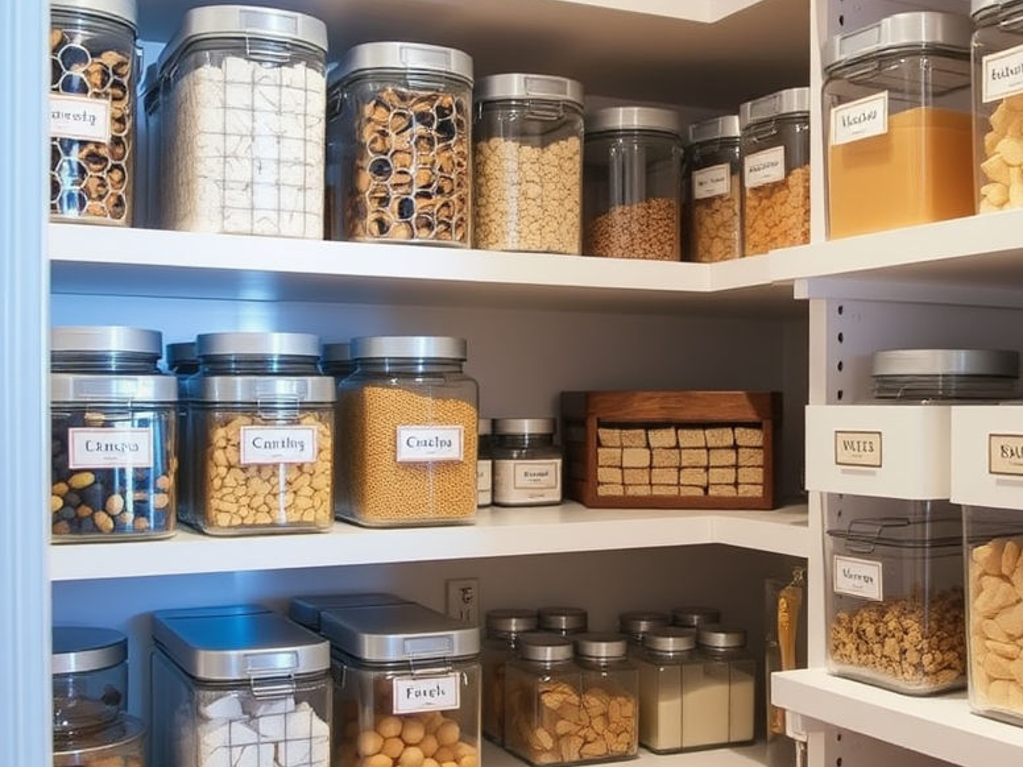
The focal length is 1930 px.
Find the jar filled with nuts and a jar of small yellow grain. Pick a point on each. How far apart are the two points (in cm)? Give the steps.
Jar filled with nuts: pixel (91, 103), depth ≈ 184.2 cm
Jar of small yellow grain: pixel (406, 432), depth ≈ 202.6 cm
Difference in the image plane ≈ 41.6 cm
Depth difference = 202.6 - 184.2 = 18.4 cm
Straight-line distance = sqrt(difference in the image plane^2 + depth difference^2) = sqrt(41.6^2 + 18.4^2) = 45.5 cm
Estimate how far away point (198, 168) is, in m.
1.910
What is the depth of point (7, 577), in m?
1.125
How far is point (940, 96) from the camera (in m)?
1.765
